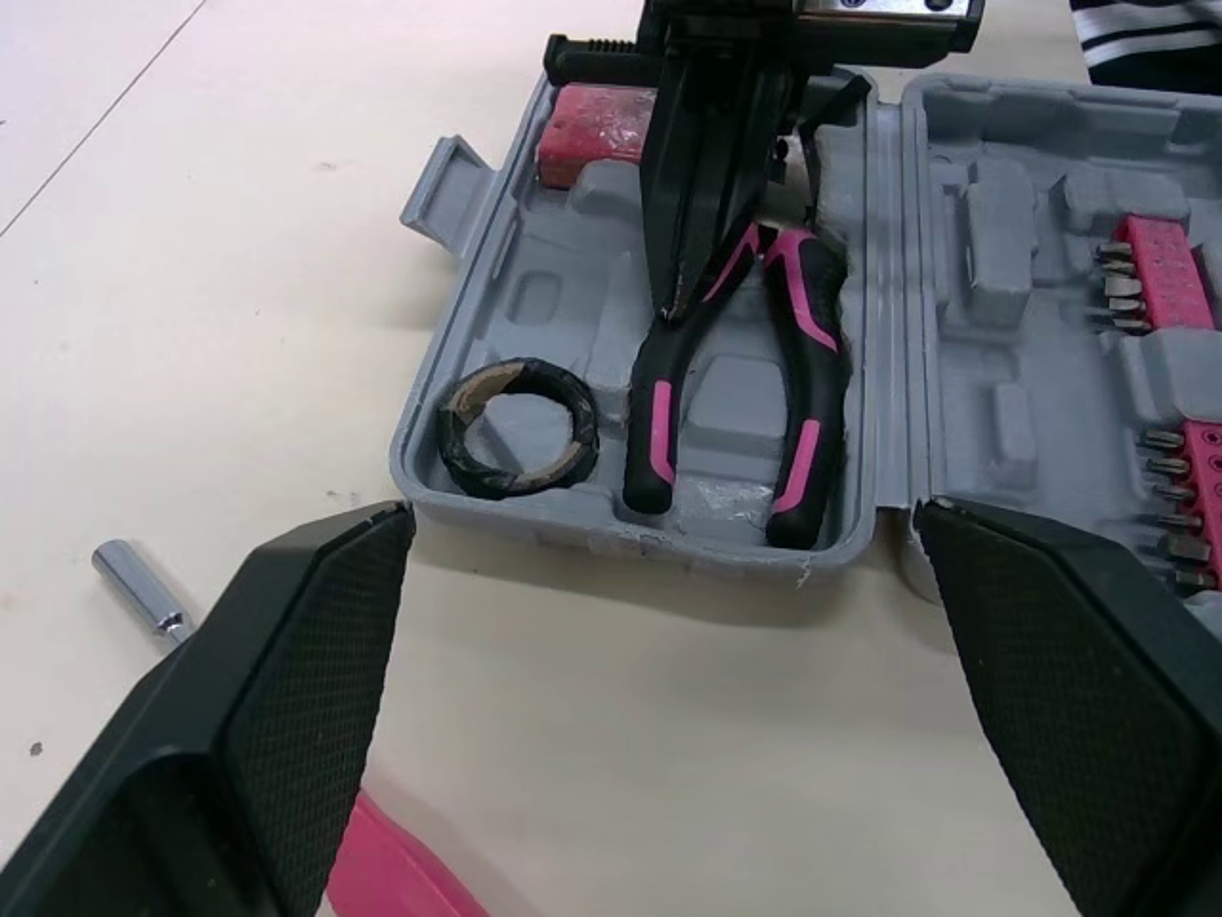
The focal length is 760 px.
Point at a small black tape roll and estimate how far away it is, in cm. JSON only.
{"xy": [516, 377], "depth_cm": 21.1}
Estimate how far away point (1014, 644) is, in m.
0.079
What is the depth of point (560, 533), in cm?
18.1
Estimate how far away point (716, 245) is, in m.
0.204
